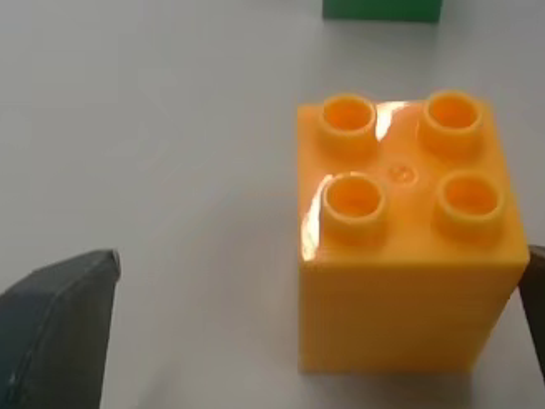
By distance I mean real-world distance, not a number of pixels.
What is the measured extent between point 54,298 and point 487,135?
6.4 cm

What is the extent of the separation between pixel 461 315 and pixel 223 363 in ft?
0.139

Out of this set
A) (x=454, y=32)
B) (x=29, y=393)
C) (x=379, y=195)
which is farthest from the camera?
(x=454, y=32)

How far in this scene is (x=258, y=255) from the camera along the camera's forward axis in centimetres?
12.9

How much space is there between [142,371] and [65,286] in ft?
0.141

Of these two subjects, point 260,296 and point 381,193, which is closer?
point 381,193

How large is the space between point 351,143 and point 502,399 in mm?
50

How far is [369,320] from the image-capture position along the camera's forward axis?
0.322 feet

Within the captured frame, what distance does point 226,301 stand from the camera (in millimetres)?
123

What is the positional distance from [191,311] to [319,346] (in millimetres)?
28

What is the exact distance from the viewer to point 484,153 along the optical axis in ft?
0.310

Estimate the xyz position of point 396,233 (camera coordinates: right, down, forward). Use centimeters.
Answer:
(1.7, 0.4, 9.0)

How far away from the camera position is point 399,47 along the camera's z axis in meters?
0.168

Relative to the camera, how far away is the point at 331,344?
0.105 meters

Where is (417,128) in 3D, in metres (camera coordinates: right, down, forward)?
(0.021, -0.011, 0.098)

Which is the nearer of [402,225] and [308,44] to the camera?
[402,225]

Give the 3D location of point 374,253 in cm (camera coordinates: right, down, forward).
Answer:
(1.4, 0.7, 8.8)

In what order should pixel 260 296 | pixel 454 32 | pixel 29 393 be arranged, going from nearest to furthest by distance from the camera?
pixel 29 393, pixel 260 296, pixel 454 32

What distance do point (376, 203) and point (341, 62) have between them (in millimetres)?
84

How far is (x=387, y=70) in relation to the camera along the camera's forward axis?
0.163m

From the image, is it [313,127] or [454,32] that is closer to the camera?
[313,127]

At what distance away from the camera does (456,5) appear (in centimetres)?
17.6

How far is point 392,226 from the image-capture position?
3.55 inches
